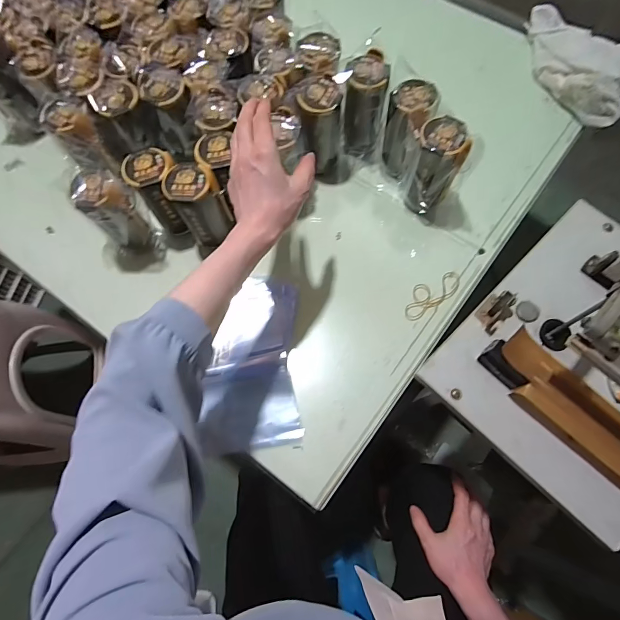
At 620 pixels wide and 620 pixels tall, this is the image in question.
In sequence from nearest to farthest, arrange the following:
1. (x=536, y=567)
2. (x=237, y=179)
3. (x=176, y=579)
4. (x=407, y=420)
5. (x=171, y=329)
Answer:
(x=176, y=579) < (x=171, y=329) < (x=237, y=179) < (x=536, y=567) < (x=407, y=420)

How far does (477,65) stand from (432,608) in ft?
2.907

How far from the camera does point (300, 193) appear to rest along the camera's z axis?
440mm

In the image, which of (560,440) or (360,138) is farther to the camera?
(360,138)

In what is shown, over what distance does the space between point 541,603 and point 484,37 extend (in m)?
1.252

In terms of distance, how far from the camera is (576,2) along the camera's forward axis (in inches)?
39.52

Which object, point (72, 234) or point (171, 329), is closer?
point (171, 329)

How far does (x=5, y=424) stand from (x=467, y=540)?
901 millimetres

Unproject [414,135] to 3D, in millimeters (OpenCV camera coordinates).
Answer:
(151, -244, 562)

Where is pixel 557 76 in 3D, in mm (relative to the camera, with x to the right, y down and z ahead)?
(446, -410, 712)

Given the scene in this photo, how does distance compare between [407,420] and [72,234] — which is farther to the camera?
[407,420]

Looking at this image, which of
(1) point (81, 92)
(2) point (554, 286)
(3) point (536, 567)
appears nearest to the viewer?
(2) point (554, 286)

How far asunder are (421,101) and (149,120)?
1.367 ft

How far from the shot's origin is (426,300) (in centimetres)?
59.1

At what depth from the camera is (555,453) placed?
365 millimetres

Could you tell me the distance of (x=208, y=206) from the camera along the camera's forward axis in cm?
58.6

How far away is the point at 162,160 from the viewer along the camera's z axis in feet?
1.808

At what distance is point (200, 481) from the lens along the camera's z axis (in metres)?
0.326

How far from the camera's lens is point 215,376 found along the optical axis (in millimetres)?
537

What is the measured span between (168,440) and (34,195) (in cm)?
63.8

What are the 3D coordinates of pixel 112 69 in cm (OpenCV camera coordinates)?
(-30.4, -36.3, 61.4)

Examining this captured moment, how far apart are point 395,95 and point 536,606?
3.882ft

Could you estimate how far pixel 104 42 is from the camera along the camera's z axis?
634 mm
